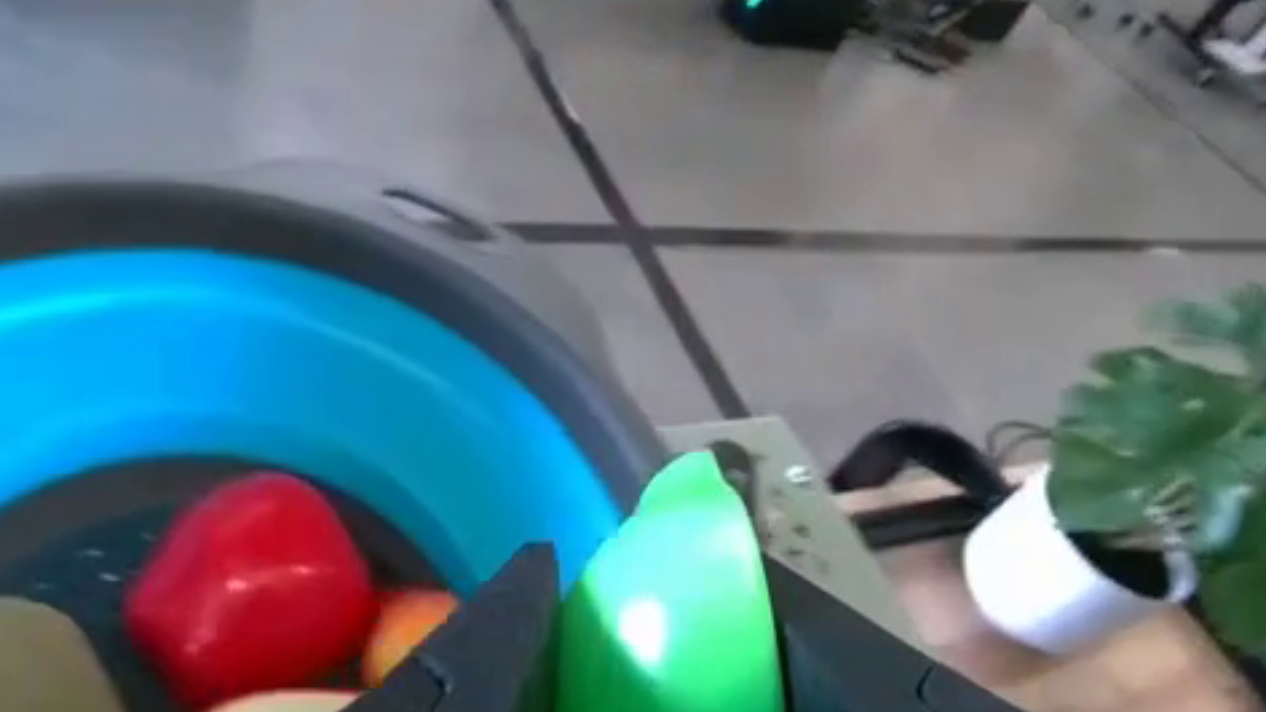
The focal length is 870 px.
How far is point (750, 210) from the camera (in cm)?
255.0
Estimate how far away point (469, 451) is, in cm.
22.2
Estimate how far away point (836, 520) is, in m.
0.317
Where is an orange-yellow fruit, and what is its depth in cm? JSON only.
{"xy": [413, 606], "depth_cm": 21.7}
